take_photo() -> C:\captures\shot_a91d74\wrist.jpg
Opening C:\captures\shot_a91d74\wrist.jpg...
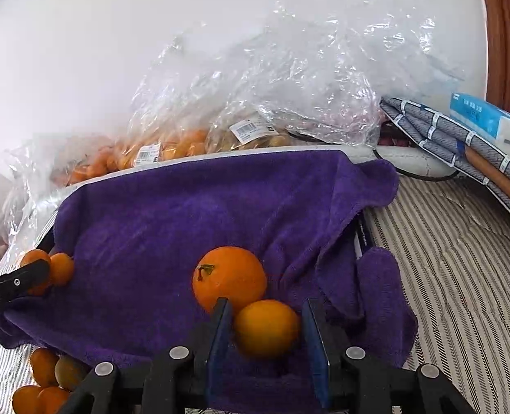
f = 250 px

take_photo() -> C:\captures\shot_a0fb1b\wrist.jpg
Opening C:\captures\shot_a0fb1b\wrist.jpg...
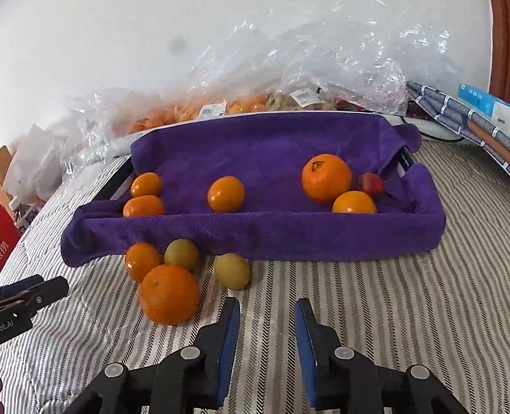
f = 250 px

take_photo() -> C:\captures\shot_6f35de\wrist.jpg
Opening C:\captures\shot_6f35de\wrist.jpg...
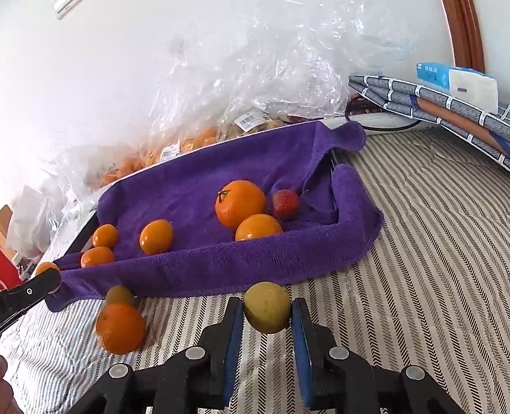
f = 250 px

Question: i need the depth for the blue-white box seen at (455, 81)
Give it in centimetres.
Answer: 22.7 cm.

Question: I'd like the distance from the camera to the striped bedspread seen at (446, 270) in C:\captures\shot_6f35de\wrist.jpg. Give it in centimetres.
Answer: 12.6 cm.

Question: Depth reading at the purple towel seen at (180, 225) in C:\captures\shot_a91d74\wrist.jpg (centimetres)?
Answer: 22.9 cm.

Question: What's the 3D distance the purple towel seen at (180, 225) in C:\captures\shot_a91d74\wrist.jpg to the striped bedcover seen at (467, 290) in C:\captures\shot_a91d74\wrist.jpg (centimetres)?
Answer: 24.7 cm.

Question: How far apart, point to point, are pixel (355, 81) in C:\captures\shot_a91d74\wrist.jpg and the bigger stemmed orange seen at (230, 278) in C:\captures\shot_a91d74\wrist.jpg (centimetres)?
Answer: 22.8 cm.

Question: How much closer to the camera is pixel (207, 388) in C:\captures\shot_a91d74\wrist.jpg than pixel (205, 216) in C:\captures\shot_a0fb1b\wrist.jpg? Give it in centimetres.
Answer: 11.6 cm.

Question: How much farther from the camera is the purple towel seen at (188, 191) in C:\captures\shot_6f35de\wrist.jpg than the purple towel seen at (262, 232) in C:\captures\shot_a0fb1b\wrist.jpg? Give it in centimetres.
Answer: 15.0 cm.

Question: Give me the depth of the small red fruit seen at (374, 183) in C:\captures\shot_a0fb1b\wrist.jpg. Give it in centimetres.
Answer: 19.4 cm.

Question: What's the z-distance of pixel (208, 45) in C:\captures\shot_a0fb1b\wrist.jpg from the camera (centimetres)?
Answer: 40.9 cm.

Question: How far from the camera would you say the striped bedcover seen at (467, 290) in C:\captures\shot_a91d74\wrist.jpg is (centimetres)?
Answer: 12.5 cm.

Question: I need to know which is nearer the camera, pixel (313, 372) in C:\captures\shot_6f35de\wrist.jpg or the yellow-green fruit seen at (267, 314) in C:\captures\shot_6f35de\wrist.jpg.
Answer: Pixel (313, 372) in C:\captures\shot_6f35de\wrist.jpg.

